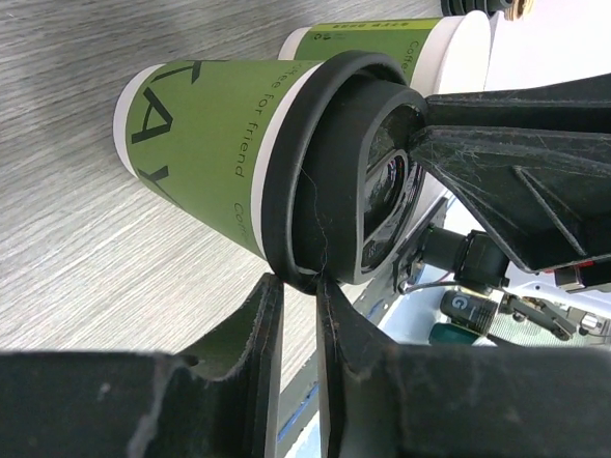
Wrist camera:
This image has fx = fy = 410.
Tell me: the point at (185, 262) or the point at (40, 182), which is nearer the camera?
the point at (40, 182)
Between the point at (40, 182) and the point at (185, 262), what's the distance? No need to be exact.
approximately 10 cm
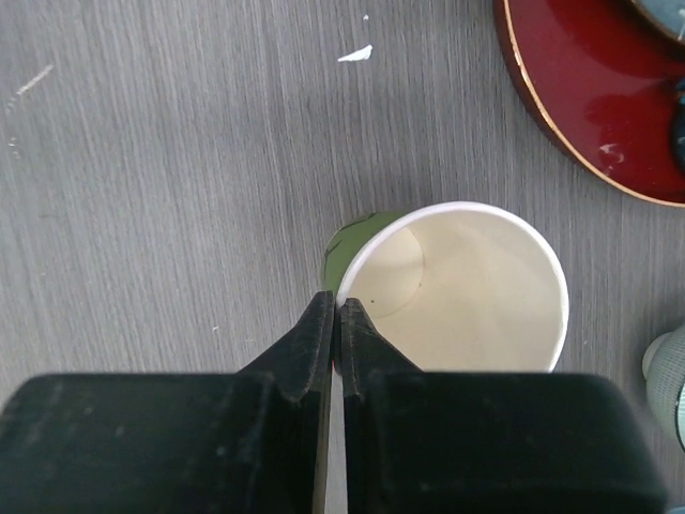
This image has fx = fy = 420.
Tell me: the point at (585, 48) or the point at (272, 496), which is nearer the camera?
the point at (272, 496)
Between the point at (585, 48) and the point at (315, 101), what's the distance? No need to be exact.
approximately 18 cm
